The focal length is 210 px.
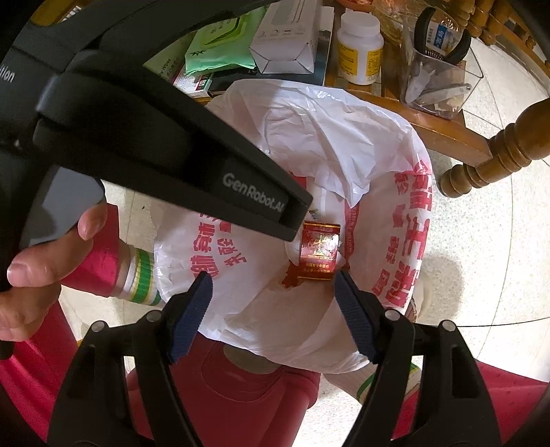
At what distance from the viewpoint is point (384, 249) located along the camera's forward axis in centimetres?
19.6

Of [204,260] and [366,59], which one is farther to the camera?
[204,260]

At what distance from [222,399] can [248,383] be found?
0.176 ft

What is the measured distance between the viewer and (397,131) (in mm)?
140

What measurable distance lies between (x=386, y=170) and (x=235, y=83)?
0.545ft

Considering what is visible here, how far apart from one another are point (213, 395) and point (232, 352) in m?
0.112

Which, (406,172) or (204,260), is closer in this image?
(406,172)

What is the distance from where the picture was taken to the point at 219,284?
8.50 inches

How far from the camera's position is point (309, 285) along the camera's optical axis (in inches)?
11.84

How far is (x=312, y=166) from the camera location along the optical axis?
0.896ft

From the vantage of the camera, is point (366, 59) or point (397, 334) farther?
point (366, 59)

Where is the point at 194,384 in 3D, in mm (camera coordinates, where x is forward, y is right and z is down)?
(202, -107, 217)

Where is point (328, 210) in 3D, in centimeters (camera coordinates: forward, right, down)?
(35.2, 9.0, -1.7)

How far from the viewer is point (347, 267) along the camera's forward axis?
313 mm

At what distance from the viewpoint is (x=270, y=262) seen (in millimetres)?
288

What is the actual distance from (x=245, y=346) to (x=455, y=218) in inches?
16.67

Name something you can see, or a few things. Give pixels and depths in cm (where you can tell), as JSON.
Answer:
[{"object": "clear plastic box", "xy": [443, 83]}, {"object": "green wipes pack", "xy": [220, 45], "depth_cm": 19.1}, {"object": "white carton", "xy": [285, 41], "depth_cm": 16.0}, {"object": "white bottle", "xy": [359, 48], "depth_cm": 14.4}]

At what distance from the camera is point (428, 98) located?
158 millimetres
